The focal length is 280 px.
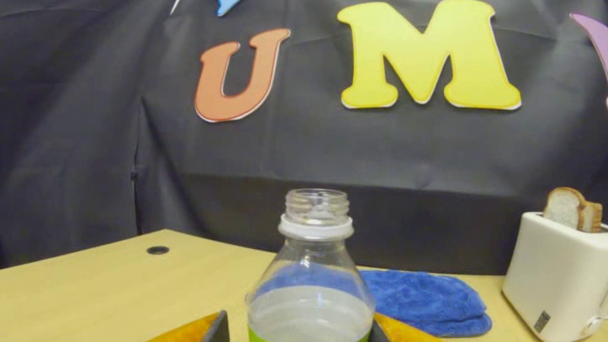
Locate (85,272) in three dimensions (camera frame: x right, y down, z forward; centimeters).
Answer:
(-48.7, 23.8, 40.7)

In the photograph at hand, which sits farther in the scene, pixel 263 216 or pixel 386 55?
pixel 263 216

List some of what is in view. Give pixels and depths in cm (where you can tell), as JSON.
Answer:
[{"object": "white toaster", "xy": [565, 276]}, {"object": "blue cloth", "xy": [426, 297], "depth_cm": 32.0}, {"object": "uncapped clear water bottle", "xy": [309, 310]}]

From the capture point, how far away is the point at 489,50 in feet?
1.281

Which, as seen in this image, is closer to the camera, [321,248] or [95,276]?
[321,248]

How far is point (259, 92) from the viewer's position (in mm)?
630

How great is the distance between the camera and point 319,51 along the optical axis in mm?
572

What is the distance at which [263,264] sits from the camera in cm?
52.0

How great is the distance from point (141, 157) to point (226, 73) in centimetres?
43.5

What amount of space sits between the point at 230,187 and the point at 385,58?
488 millimetres

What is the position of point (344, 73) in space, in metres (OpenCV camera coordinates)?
(0.086, -0.239, 0.540)

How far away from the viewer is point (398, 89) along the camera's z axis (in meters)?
0.484

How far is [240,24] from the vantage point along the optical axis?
70.7 centimetres

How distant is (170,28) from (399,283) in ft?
3.886

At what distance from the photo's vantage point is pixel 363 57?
1.711 ft

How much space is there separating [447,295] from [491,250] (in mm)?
166

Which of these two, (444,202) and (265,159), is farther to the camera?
(265,159)
